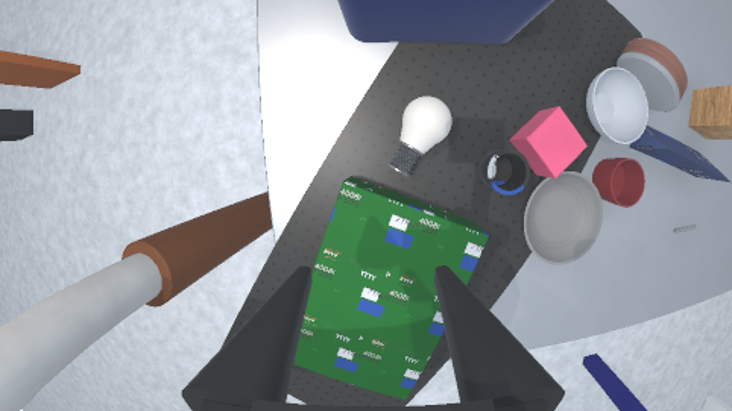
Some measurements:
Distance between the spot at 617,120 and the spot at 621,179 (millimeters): 69
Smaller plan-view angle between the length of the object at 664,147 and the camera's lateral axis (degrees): 11
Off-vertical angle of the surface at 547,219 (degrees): 90
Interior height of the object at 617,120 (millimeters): 38
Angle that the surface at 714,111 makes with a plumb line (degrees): 0
